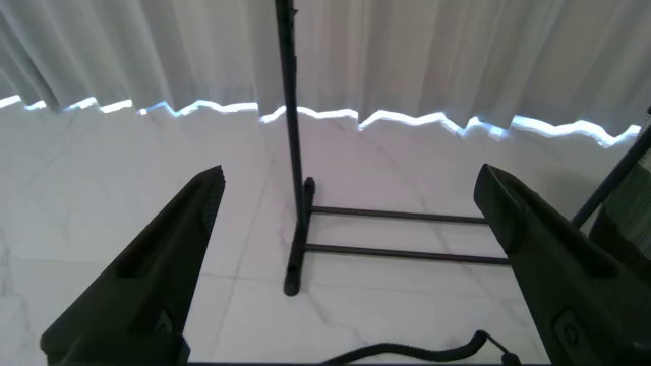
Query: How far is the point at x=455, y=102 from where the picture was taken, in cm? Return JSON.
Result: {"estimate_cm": 132.6}
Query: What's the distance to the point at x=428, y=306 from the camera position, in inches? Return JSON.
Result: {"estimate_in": 31.9}
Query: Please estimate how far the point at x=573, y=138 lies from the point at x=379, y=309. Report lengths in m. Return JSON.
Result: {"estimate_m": 1.144}
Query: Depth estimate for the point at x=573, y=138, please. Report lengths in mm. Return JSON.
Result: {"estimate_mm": 1336}
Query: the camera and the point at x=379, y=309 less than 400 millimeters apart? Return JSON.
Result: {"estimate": false}
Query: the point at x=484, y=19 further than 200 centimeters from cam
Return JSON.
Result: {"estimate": false}
